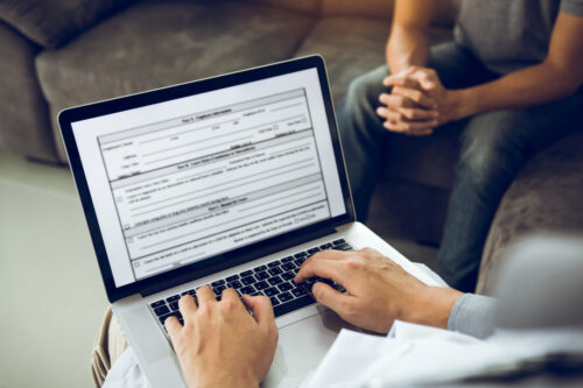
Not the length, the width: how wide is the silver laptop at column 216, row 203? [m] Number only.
0.348
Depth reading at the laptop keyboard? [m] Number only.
1.005
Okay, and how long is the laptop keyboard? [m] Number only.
0.257
